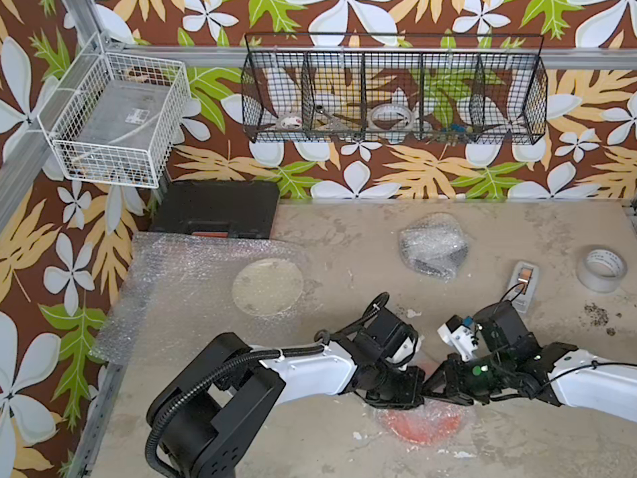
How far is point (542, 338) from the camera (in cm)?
99.7
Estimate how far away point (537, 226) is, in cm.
119.1
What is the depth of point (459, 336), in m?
0.841
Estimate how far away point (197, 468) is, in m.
0.466
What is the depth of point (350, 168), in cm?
119.6
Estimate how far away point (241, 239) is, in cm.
108.8
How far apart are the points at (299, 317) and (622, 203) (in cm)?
86.6
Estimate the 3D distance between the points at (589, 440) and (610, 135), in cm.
66.6
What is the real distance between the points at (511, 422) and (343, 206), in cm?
63.8
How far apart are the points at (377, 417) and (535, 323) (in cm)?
38.4
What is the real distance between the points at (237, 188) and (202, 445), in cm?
83.3
